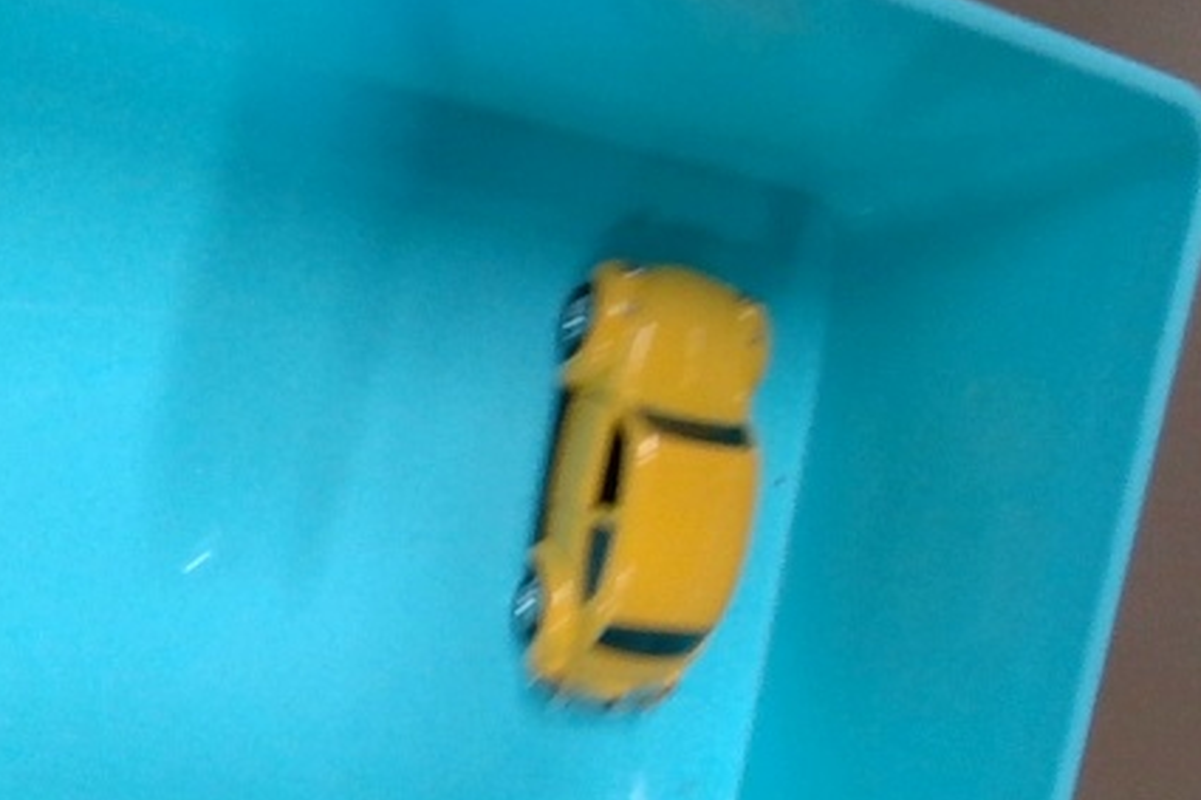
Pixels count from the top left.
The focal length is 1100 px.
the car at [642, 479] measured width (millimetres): 51
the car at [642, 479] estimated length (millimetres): 108
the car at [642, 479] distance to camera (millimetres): 248
